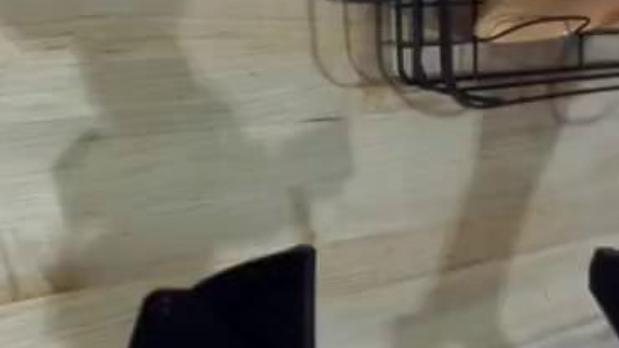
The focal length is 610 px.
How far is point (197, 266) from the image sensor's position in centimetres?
42.1

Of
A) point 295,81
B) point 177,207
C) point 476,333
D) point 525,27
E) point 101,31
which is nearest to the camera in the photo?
point 101,31

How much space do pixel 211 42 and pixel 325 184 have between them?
12.9cm

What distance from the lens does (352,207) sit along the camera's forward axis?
0.471m

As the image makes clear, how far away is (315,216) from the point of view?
0.458 metres

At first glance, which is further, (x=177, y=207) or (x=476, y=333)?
(x=476, y=333)

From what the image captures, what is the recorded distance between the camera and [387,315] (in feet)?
1.622

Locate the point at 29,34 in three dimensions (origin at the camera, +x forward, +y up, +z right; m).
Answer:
(0.367, 0.080, -0.163)

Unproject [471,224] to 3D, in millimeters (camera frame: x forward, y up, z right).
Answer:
(525, -44, 140)

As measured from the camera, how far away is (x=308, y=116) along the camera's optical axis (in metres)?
0.449

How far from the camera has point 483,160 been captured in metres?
0.524

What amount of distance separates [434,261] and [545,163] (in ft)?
0.471

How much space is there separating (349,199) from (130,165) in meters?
0.164

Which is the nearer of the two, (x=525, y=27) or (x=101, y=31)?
(x=101, y=31)

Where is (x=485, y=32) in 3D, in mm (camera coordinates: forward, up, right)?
(445, 100, 125)

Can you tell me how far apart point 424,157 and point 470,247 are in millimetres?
95

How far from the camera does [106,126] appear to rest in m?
0.389

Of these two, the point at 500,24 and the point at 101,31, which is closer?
the point at 101,31

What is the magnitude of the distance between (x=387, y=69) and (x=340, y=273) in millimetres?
160

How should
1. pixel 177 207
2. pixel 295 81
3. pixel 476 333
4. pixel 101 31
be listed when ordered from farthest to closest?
pixel 476 333 → pixel 295 81 → pixel 177 207 → pixel 101 31

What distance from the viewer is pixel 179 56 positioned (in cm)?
40.5

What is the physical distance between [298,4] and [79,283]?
0.782 ft

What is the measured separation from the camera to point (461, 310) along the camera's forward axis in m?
0.530
